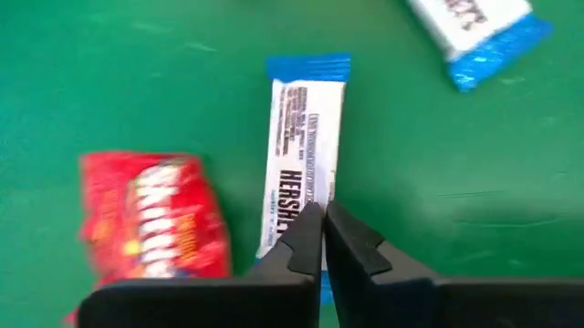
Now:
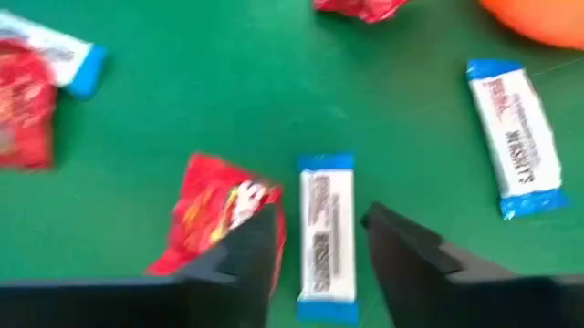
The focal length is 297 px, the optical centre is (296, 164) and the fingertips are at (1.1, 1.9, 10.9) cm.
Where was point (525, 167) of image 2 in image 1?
[464, 5]
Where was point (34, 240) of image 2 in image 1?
out of view
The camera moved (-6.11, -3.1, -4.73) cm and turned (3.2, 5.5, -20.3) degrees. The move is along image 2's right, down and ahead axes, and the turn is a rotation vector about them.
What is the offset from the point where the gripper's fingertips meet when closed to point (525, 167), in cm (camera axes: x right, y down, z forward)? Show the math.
In image 1: (464, 5)
Lens distortion: small
Without the rotation = (464, 5) rotated by (-3.2, -5.5, 20.3) degrees = (463, 91)
Shift in y = 91 − 167 = -76 px
Pixels from centre = 91 − 164 = -73 px
Depth = (focal length × move down − pixels from centre × move ahead) / shift = (297 × (-3.1) − (-73) × (-4.73)) / (-76) = (-920.7 − 345.29) / (-76) = -1265.99 / (-76) = 16.7 cm
Right of the camera = (x − centre x) × depth / focal length = (525 − 296) × 16.7 / 297 = 12.9 cm
Down from the camera = (y − centre y) × depth / focal length = (167 − 164) × 16.7 / 297 = 0.2 cm
Offset = (right, down, depth) − fingertips = (12.9, 0.2, 16.7) − (1.1, 1.9, 10.9) = (11.8, -1.7, 5.8) cm
Is that point where the fingertips would close? no
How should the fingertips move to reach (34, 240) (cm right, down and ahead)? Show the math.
In image 1: out of view, so can't triangulate
Depth ≈ 18.1 cm
Right of the camera ≈ -16.2 cm
Down from the camera ≈ 4.7 cm
Offset = (right, down, depth) − fingertips = (-16.2, 4.7, 18.1) − (1.1, 1.9, 10.9) = (-17.3, 2.8, 7.2) cm
Is that point where the fingertips would close? no
